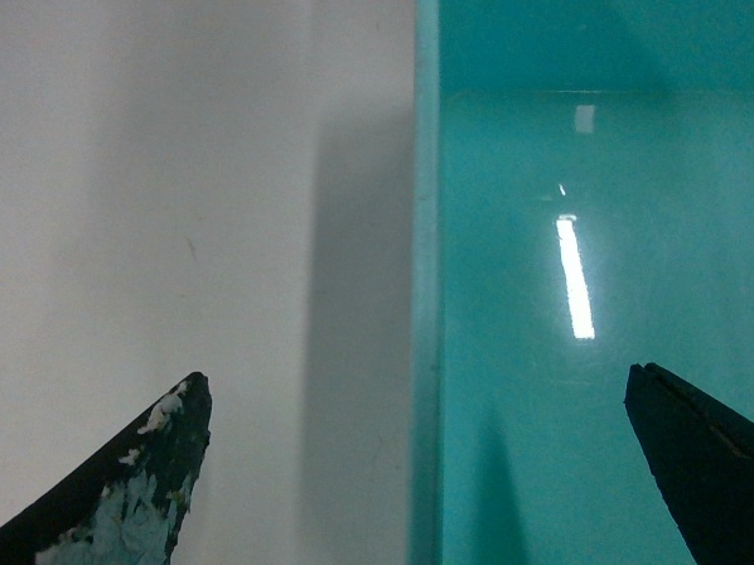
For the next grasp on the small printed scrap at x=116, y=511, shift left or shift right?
left
